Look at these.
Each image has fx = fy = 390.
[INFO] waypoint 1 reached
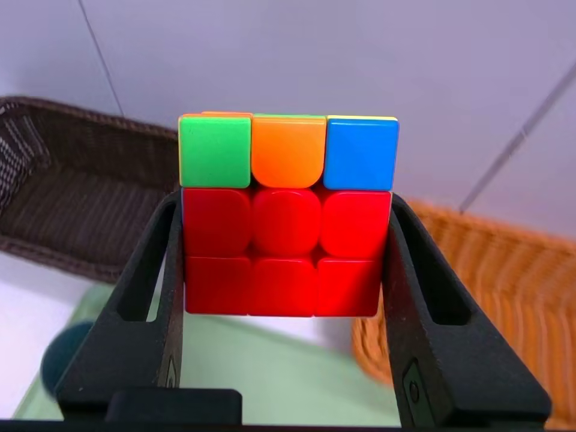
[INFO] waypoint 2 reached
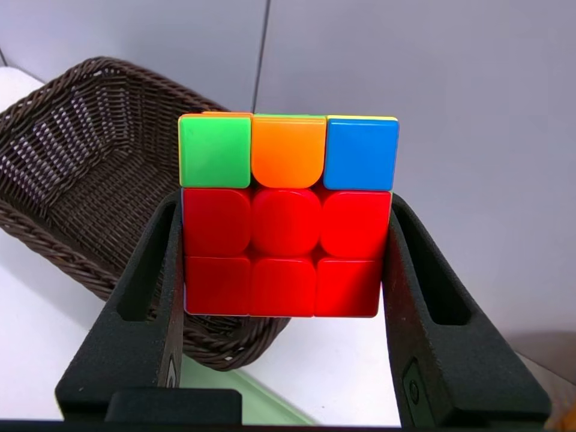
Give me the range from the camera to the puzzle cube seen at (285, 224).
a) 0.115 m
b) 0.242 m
a
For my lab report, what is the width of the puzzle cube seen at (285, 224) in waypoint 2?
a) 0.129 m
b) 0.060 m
b
